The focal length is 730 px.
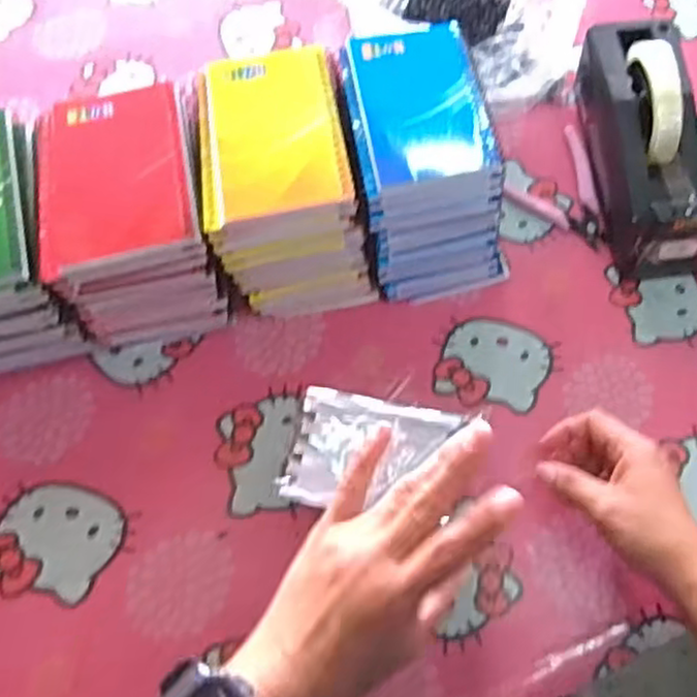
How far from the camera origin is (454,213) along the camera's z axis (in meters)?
0.493

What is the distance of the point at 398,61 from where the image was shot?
0.489 meters

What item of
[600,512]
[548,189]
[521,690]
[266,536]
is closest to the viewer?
[600,512]

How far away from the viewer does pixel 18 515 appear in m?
0.574

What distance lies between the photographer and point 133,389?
0.589 meters

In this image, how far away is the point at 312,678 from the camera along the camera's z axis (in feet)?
1.194

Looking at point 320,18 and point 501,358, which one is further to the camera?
point 320,18

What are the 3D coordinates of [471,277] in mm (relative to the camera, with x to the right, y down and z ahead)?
(100, -58, 570)

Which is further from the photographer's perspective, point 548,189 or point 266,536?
point 548,189

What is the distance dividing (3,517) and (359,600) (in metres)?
0.318

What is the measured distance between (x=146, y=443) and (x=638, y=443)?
1.132ft

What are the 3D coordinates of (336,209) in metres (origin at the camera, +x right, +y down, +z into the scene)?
(-0.006, -0.092, 0.472)

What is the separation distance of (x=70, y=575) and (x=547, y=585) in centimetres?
31.5

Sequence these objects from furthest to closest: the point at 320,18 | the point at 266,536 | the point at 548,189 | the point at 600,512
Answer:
the point at 320,18 → the point at 548,189 → the point at 266,536 → the point at 600,512

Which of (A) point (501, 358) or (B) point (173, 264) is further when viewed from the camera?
(A) point (501, 358)

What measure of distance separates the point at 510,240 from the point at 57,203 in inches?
12.97

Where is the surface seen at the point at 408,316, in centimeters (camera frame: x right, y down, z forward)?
(5.1, -2.8, 58.3)

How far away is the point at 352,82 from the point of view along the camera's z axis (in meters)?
0.490

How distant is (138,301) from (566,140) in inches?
14.65

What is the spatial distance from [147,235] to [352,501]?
219 millimetres

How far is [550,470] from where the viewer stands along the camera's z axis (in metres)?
0.464

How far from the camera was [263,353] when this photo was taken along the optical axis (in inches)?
23.19

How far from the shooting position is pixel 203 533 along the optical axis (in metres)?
0.551
